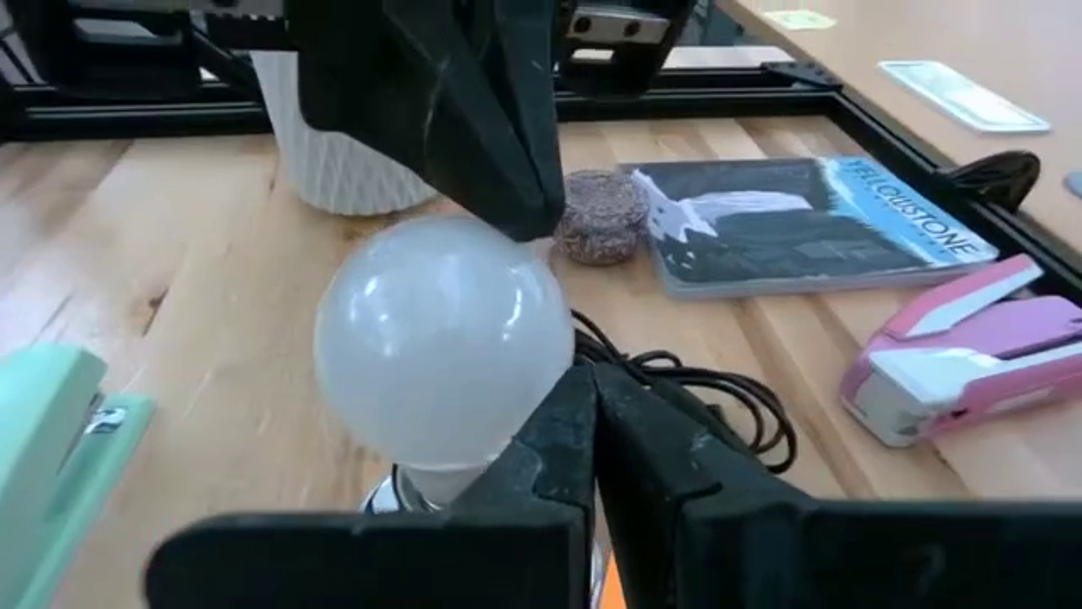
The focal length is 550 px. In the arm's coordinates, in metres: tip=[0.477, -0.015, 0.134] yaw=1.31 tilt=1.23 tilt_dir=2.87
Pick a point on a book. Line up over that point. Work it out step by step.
Book: at (775, 225)
Spot straight below the gripper: below the image
Offset right in the image: about 0.150 m
Offset up in the image: about 0.246 m
Image right, in the arm's axes = (cos(yaw), sin(yaw)) = (cos(1.31), sin(1.31)) = (0.258, 0.966)
Image up, in the arm's axes = (-sin(yaw), cos(yaw)) = (-0.966, 0.258)
Move = offset right * image right + offset up * image up = 0.150 * (0.258, 0.966) + 0.246 * (-0.966, 0.258) = (-0.199, 0.208) m
New position = tip + move = (0.477, -0.015) + (-0.199, 0.208) = (0.278, 0.193) m
Distance to move = sqrt((-0.199)^2 + 0.208^2) = 0.288 m
Already lined up (within 0.02 m)? 0.288 >= 0.02, so no
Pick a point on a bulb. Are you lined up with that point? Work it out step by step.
Bulb: at (445, 330)
Spot straight below the gripper: below the image
Offset right in the image: about -0.030 m
Offset up in the image: about 0.007 m
Image right, in the arm's axes = (cos(yaw), sin(yaw)) = (cos(1.31), sin(1.31)) = (0.258, 0.966)
Image up, in the arm's axes = (-sin(yaw), cos(yaw)) = (-0.966, 0.258)
Move = offset right * image right + offset up * image up = -0.030 * (0.258, 0.966) + 0.007 * (-0.966, 0.258) = (-0.015, -0.027) m
New position = tip + move = (0.477, -0.015) + (-0.015, -0.027) = (0.462, -0.042) m
Distance to move = sqrt((-0.015)^2 + (-0.027)^2) = 0.031 m
Lined up (within 0.02 m)? 0.031 >= 0.02, so no
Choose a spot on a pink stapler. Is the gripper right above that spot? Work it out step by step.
Pink stapler: at (971, 357)
Spot straight below the gripper: below the image
Offset right in the image: about 0.193 m
Offset up in the image: about 0.107 m
Image right, in the arm's axes = (cos(yaw), sin(yaw)) = (cos(1.31), sin(1.31)) = (0.258, 0.966)
Image up, in the arm's axes = (-sin(yaw), cos(yaw)) = (-0.966, 0.258)
Move = offset right * image right + offset up * image up = 0.193 * (0.258, 0.966) + 0.107 * (-0.966, 0.258) = (-0.054, 0.214) m
New position = tip + move = (0.477, -0.015) + (-0.054, 0.214) = (0.423, 0.199) m
Distance to move = sqrt((-0.054)^2 + 0.214^2) = 0.221 m
Lined up (within 0.02 m)? 0.221 >= 0.02, so no
